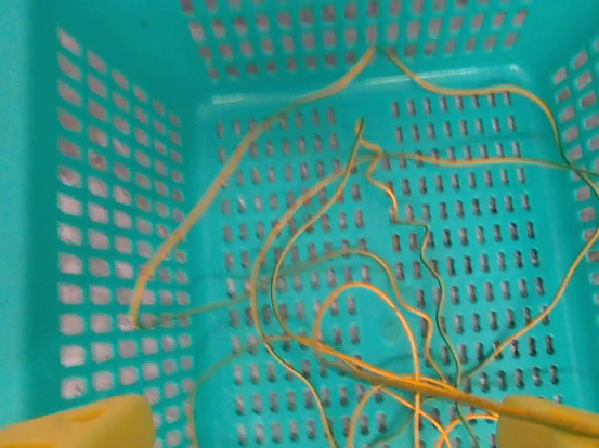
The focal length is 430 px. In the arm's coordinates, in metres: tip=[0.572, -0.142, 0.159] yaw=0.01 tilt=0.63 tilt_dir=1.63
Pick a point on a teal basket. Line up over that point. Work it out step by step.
Teal basket: pixel (124, 100)
Spot straight below the gripper: (332, 373)
Error right in the picture ≈ -0.089 m
Error up in the picture ≈ 0.119 m
Picture right, in the arm's axes = (cos(yaw), sin(yaw)) = (cos(0.01), sin(0.01)) = (1.000, 0.010)
Picture up, in the arm's axes = (-sin(yaw), cos(yaw)) = (-0.010, 1.000)
Move = error right × picture right + error up × picture up = -0.089 × (1.000, 0.010) + 0.119 × (-0.010, 1.000) = (-0.090, 0.118) m
Target = tip + move = (0.572, -0.142) + (-0.090, 0.118) = (0.482, -0.024) m
Distance to move = √((-0.090)² + 0.118²) = 0.148 m
Lined up to begin with (within 0.02 m)? 0.148 ≥ 0.02, so no
